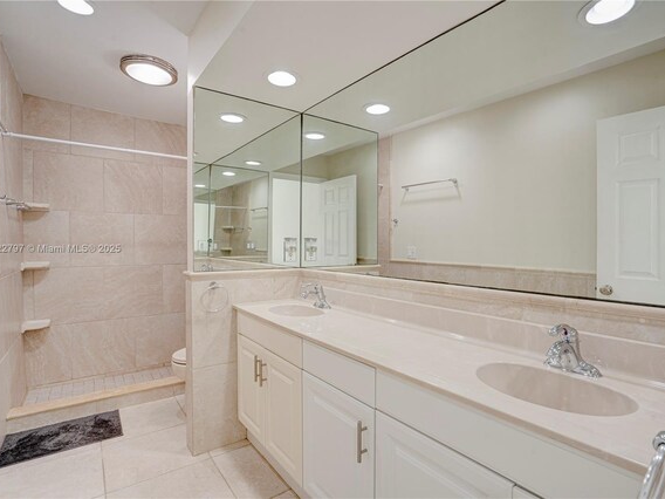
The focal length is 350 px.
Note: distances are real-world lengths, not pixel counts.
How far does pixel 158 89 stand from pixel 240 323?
194cm

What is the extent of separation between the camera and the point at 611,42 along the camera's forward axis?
1183 millimetres

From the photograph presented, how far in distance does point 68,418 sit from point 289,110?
8.87 feet

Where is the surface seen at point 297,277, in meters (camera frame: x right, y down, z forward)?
(-0.24, 0.20, 2.50)

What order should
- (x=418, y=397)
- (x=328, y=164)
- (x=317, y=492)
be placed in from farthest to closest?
(x=328, y=164), (x=317, y=492), (x=418, y=397)

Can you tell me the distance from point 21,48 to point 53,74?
318 mm

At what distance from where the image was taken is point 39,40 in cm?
212

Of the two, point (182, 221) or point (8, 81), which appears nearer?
point (8, 81)

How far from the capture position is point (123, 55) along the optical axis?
7.41ft

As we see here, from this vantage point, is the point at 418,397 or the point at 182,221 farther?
the point at 182,221

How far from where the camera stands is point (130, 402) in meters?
2.71

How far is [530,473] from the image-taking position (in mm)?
743

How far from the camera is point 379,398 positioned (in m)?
1.13

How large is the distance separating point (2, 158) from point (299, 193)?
1.85 metres

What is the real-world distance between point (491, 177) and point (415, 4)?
79 centimetres

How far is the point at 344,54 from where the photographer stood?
1.76 metres

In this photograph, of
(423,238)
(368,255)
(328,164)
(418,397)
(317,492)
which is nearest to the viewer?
(418,397)

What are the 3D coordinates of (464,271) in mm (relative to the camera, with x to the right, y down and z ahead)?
(603, 99, 1559)

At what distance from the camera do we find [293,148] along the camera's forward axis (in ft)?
9.01

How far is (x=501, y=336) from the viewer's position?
4.21ft

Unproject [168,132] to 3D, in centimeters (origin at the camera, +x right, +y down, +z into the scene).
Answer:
(-160, -114, 345)

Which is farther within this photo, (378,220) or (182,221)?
(182,221)

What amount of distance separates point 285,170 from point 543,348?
219cm
